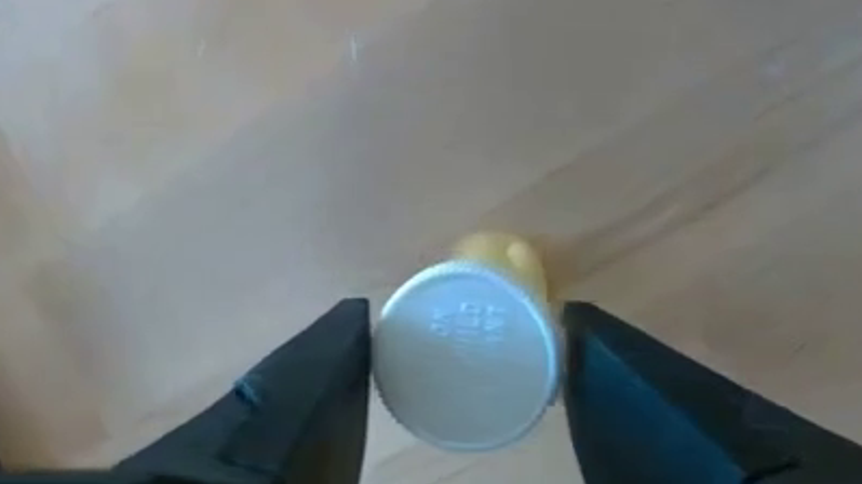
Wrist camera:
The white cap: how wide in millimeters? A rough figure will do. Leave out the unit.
25

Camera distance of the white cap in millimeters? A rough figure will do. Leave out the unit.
95

